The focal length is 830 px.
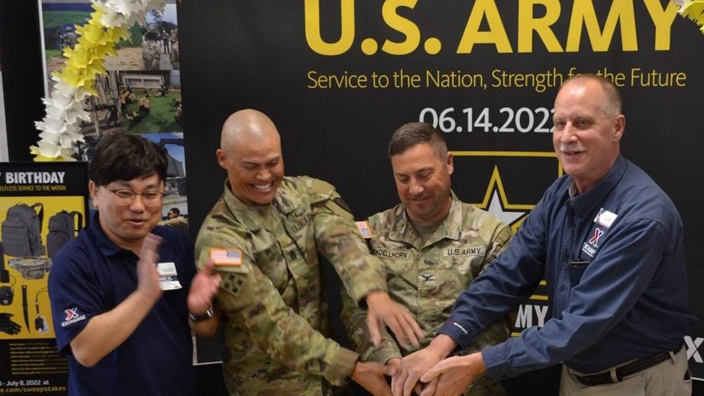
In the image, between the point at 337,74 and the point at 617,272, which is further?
the point at 337,74

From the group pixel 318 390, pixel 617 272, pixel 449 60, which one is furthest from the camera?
pixel 449 60

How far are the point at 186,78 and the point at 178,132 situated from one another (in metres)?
0.22

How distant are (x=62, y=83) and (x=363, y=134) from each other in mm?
1121

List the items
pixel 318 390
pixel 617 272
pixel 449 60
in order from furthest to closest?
pixel 449 60
pixel 318 390
pixel 617 272

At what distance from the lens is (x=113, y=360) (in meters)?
2.51

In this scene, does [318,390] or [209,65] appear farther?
[209,65]

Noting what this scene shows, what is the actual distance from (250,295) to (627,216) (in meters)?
1.16

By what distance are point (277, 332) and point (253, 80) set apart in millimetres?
1226

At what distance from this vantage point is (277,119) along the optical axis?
137 inches

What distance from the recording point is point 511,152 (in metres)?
3.25

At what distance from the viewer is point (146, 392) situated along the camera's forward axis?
2.52 metres

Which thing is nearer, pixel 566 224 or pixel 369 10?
pixel 566 224

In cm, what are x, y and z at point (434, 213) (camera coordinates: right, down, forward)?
(27, 5, 277)

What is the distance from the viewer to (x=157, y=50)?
348cm

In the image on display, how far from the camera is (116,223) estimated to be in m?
2.51

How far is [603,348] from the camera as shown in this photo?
2.41m

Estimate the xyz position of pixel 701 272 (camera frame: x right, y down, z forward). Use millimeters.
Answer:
(1316, 277, 3016)

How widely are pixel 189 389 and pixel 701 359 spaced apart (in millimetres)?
1879

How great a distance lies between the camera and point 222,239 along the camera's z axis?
8.73 feet

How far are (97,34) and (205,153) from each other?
61 centimetres

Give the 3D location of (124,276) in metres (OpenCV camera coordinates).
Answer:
(-0.67, 0.23, 2.56)

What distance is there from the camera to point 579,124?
8.05 feet
